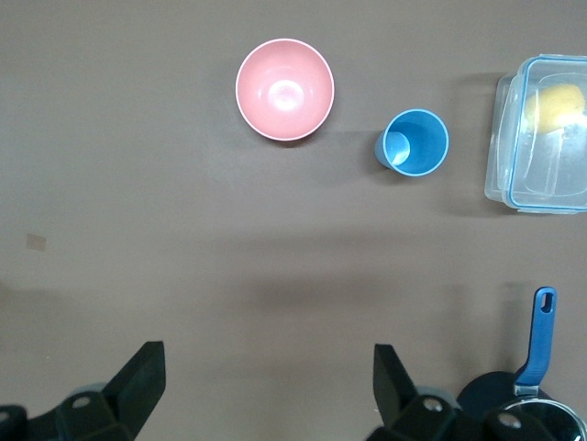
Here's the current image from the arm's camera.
claw tip to the pink bowl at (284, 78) distance:
44.5 cm.
